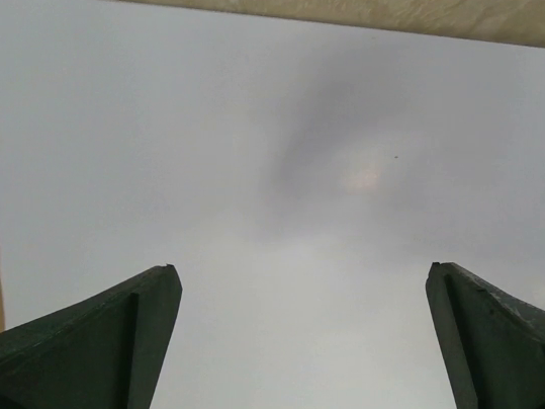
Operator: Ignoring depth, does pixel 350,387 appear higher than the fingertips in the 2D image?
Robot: no
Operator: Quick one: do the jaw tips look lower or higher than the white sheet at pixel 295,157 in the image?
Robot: lower
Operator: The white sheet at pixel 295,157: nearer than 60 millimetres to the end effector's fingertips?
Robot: no
